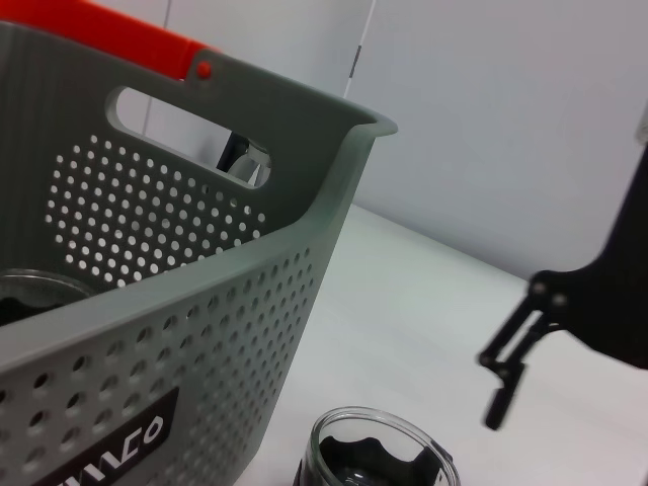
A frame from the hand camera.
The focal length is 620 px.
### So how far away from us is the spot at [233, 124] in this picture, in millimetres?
about 338 millimetres

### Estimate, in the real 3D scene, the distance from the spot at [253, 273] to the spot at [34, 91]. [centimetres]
about 24.4 centimetres

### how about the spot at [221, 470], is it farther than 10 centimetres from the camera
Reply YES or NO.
YES

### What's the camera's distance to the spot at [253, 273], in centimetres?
about 20.3 centimetres

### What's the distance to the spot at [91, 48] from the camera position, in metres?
about 0.362 metres

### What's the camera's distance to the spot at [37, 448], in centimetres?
about 13.9 centimetres

